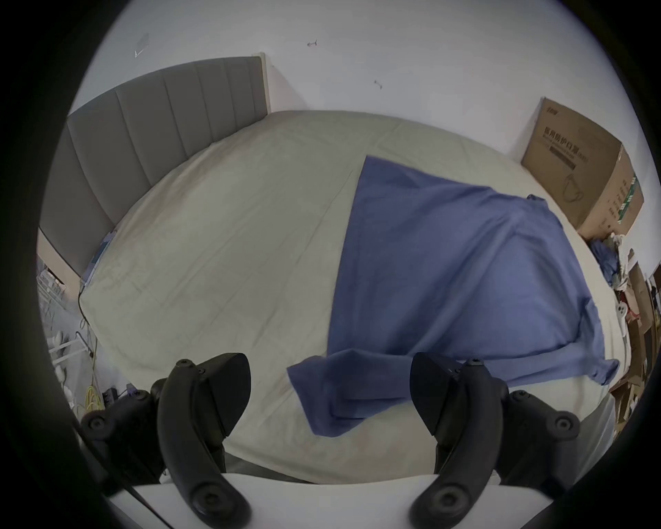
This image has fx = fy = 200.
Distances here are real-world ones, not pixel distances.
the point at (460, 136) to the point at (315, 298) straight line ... 109.0 cm
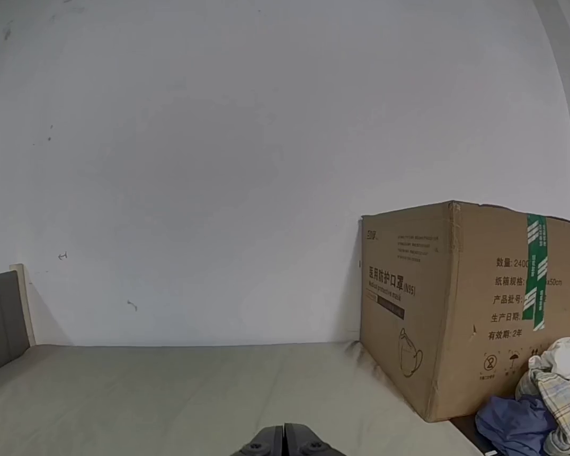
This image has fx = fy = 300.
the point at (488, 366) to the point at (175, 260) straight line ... 109.3 cm
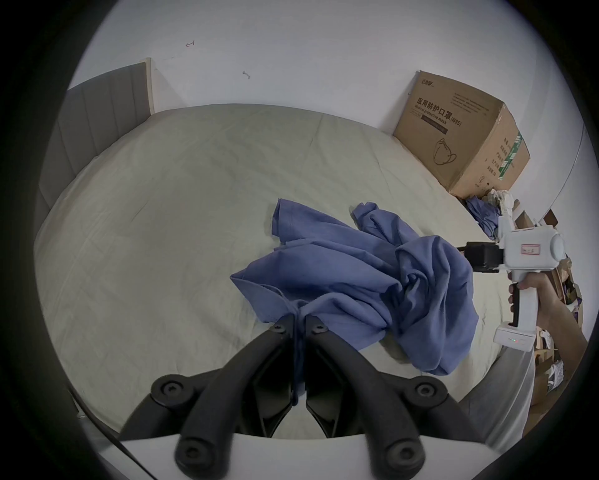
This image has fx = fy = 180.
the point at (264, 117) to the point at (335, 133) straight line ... 29.3 cm
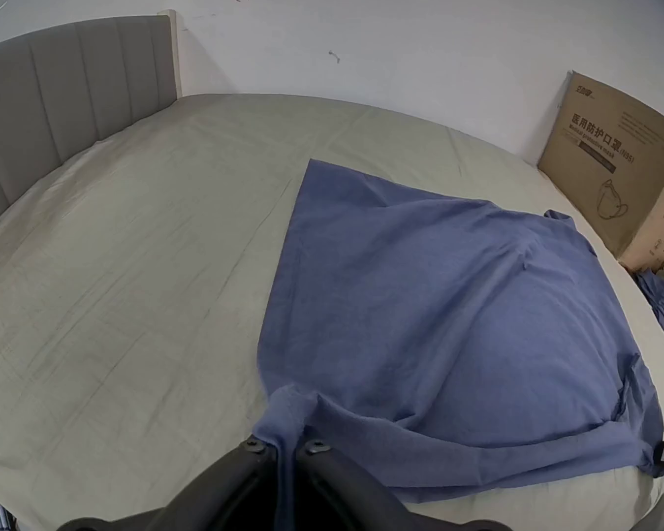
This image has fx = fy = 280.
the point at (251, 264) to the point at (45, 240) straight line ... 29.8 cm
